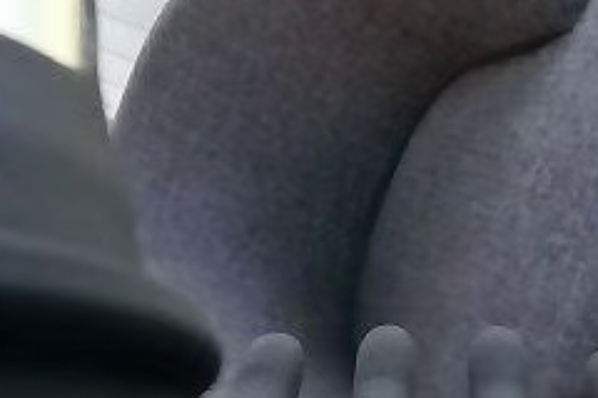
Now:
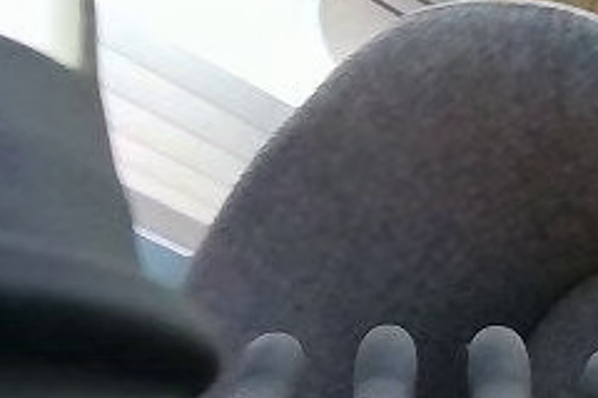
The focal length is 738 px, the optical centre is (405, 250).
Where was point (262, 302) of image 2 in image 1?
[179, 153]
